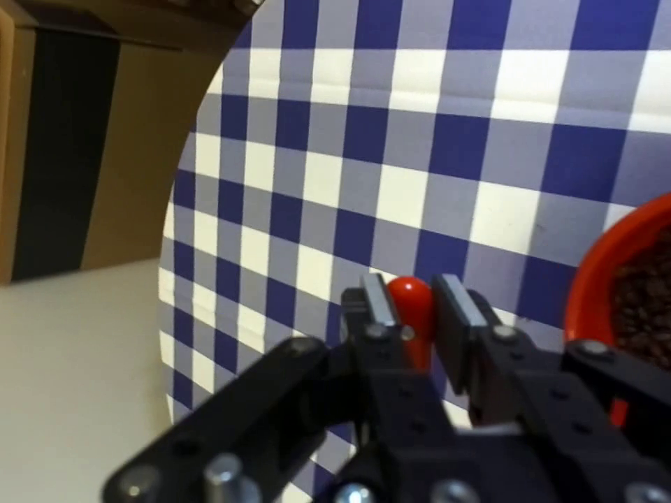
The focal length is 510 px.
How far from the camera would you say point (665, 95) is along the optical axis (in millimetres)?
294

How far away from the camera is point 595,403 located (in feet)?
0.326

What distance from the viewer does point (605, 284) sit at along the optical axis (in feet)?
0.968

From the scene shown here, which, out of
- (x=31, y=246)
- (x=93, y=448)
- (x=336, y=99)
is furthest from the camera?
(x=31, y=246)

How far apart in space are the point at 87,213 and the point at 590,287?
107.4 centimetres

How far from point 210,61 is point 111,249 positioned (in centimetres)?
51.0

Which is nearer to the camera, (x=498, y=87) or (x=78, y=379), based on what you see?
(x=498, y=87)

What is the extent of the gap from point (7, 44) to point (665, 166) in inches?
36.68

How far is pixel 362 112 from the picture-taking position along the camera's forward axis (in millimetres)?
422

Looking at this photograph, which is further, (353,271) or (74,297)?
(74,297)

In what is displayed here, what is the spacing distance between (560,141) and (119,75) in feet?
2.879

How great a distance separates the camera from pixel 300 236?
1.605 feet

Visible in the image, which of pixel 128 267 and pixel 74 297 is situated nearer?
pixel 74 297

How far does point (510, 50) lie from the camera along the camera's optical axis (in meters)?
0.342

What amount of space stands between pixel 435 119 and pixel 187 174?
12.47 inches

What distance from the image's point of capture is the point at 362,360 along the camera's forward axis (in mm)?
117

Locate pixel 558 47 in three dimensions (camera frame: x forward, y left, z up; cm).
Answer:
(32.4, -13.7, 12.7)

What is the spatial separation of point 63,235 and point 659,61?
1121mm

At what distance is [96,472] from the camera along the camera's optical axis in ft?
2.775

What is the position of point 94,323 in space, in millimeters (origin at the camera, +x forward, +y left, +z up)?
(1122, 538, -162)

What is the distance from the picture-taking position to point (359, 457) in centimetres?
9.3

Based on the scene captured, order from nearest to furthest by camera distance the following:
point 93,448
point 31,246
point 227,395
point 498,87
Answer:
1. point 227,395
2. point 498,87
3. point 93,448
4. point 31,246

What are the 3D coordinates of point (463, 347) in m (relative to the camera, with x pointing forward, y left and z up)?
(0.135, -0.033, -0.025)
